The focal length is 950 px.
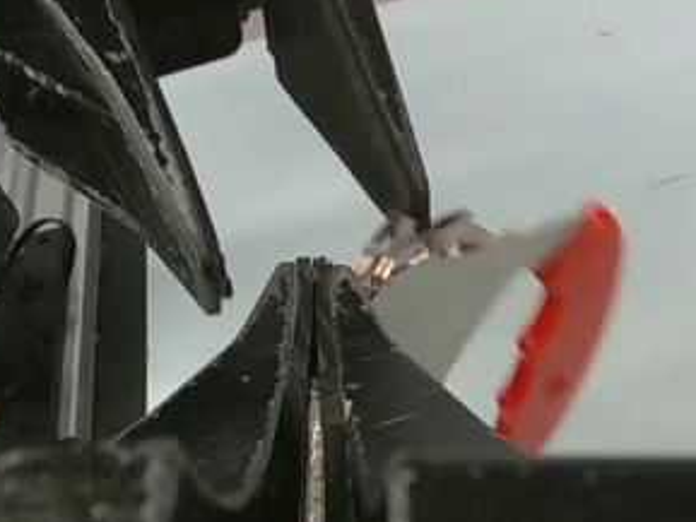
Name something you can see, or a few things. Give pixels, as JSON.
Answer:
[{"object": "red band", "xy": [557, 323]}]

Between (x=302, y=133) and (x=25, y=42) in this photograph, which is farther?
(x=302, y=133)

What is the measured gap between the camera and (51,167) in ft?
0.66

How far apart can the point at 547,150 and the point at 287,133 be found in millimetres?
176

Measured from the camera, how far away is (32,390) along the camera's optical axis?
534mm

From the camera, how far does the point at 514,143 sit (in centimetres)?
58.3

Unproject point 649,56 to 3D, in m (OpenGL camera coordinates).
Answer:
(0.195, 0.133, -0.605)

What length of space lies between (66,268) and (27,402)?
0.10 m

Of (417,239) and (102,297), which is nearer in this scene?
(417,239)

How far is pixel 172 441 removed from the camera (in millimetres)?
81

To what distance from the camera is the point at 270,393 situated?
0.307 feet

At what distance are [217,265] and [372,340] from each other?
0.06 meters

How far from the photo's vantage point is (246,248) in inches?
22.87

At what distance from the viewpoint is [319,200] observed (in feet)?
1.94

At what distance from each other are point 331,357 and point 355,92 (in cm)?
8.2

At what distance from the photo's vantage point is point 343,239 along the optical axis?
0.57 meters

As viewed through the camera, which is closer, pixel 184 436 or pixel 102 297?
pixel 184 436

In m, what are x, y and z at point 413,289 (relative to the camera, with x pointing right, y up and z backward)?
(0.012, -0.005, -0.172)
